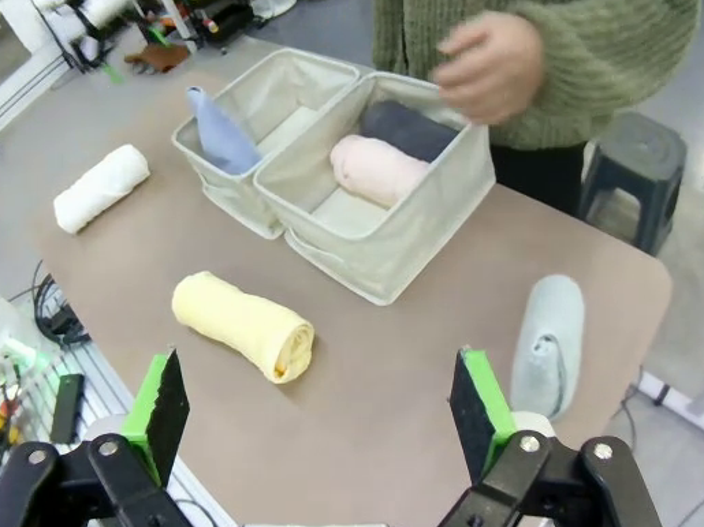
[request] Not the length, the width: how wide is the yellow roll at (275, 339)?
[reply] 7.5 centimetres
[request] how far away is the yellow roll at (275, 339) from the camera in this shot
[reply] 57.4 centimetres
